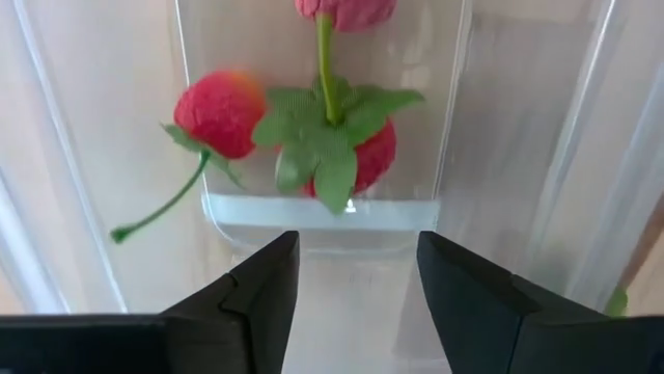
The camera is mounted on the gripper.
Prompt: Before I do anything, I need to know how wide the red berry at 220,108 is. [cm] Round it. Spell it out.
Response: two centimetres

Prompt: From the camera's point of view, is the red berry at 220,108 or the thin stem at 122,232 farther away?
Response: the thin stem

